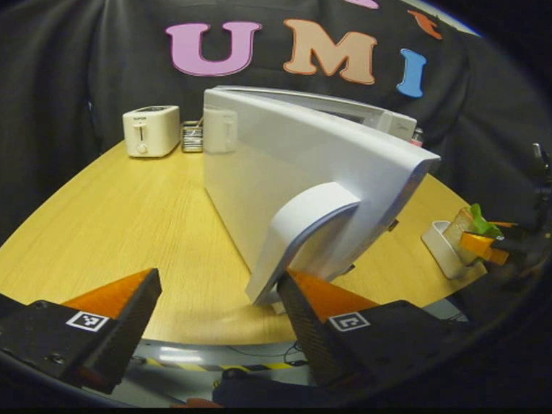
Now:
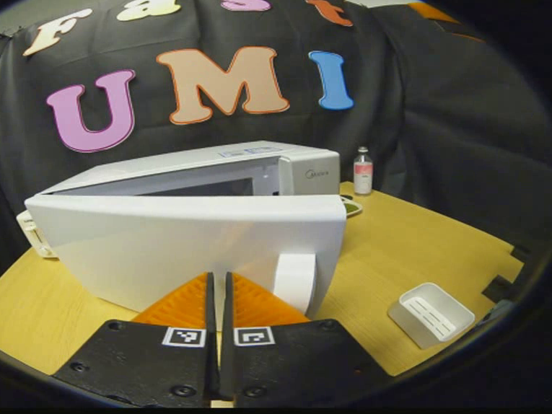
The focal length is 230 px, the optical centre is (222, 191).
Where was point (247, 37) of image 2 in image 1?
[356, 24]
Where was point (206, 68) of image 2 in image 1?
[322, 38]
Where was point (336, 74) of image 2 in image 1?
[417, 71]
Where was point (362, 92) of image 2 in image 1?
[432, 90]
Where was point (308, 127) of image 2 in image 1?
[382, 102]
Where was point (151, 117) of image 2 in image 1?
[265, 61]
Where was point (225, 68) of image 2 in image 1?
[336, 42]
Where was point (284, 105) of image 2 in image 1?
[371, 81]
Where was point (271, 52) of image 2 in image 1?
[373, 40]
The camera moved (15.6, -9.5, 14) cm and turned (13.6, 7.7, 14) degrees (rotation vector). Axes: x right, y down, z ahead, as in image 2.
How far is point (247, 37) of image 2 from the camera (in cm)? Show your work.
Match in image 1: (356, 24)
Lens distortion: too large to triangulate
Estimated depth ≈ 56.1 cm
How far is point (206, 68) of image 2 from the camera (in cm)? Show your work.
Match in image 1: (322, 38)
Lens distortion: too large to triangulate
Estimated depth ≈ 57.9 cm
